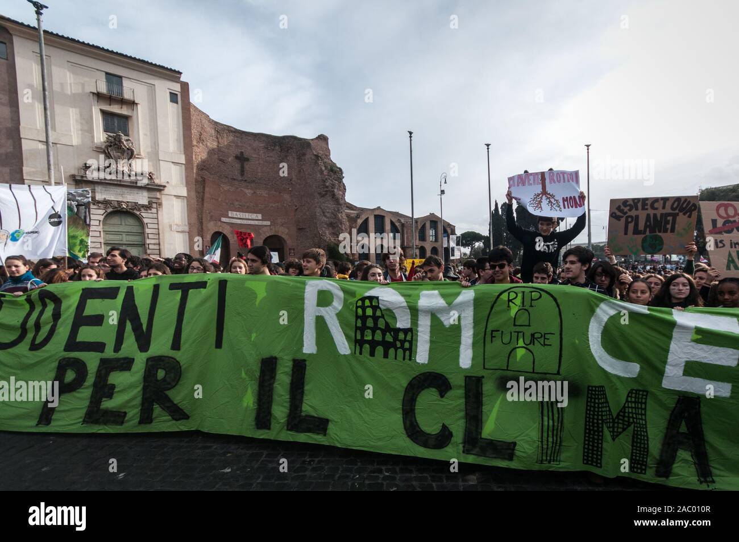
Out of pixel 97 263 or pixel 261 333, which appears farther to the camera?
pixel 97 263

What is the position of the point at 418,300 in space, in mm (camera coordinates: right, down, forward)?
(449, 270, 3252)

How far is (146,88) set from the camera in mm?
21328

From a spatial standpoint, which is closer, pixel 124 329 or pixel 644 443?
pixel 644 443

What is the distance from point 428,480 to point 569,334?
1.57m

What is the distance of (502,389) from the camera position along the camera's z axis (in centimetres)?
289

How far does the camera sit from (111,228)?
64.1ft

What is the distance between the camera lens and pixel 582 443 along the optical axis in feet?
8.74

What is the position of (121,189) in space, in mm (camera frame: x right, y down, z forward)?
(-13769, -4511, 19750)

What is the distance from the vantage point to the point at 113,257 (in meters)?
5.38

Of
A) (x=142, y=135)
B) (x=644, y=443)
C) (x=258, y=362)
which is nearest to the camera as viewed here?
(x=644, y=443)

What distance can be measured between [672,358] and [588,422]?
0.77 m

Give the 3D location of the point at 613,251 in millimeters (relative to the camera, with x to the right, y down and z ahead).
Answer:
(3743, -305, 5457)

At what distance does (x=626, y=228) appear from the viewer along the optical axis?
5465mm

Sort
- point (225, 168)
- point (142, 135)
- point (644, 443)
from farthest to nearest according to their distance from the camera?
1. point (225, 168)
2. point (142, 135)
3. point (644, 443)

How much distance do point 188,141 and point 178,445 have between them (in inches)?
935

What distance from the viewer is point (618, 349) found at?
8.87 ft

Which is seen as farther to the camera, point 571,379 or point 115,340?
point 115,340

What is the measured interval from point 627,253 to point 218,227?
25886mm

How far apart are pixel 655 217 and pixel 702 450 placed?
3980 mm

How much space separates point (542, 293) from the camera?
2938 mm

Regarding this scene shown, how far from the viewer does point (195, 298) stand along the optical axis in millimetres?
3641

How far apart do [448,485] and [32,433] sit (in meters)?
4.05
